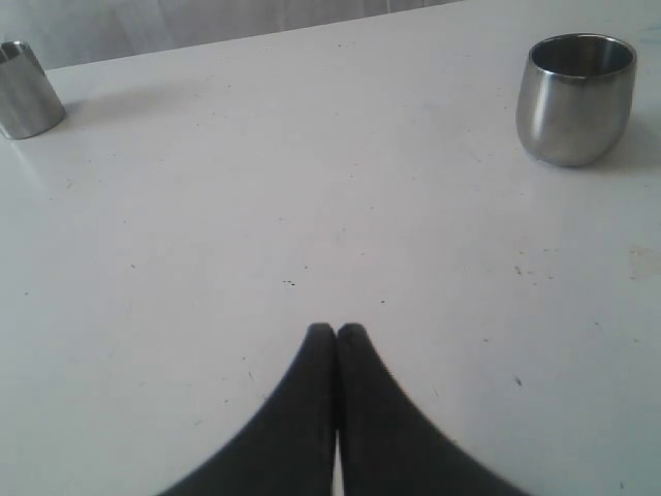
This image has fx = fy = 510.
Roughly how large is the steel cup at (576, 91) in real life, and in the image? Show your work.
Real size ≈ 9.7 cm
Edges: (565, 166), (585, 35)
Apparent size = √((585 − 565)² + (166 − 35)²) = 133 px
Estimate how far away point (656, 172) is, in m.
0.357
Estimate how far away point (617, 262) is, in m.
0.298
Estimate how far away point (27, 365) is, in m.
0.296
